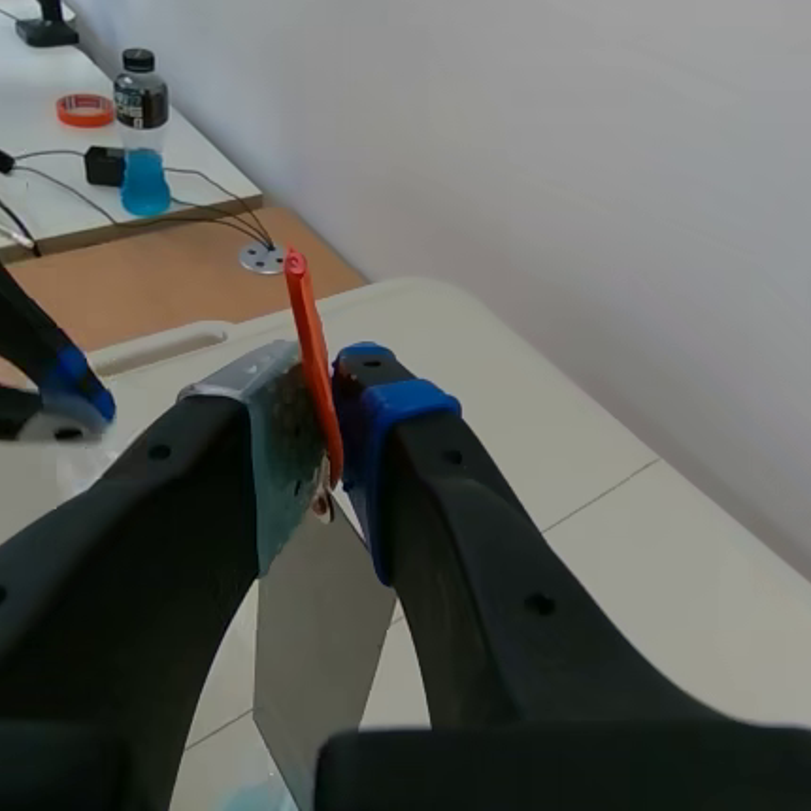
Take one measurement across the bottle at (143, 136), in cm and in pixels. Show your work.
True size ≈ 22.5 cm
Endpoints: (137, 49), (149, 214)
Size in the image = √((149 - 137)² + (214 - 49)²) = 165 px
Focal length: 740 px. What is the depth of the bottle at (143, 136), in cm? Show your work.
Depth = focal length × true size / size in the image = 740 × 22.5 / 165 = 100.9 cm
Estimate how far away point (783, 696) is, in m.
0.425
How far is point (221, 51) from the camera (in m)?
1.153
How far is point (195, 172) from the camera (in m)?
1.161
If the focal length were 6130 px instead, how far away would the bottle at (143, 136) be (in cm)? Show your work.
Depth = focal length × true size / size in the image = 6130 × 22.5 / 165 = 835.9 cm
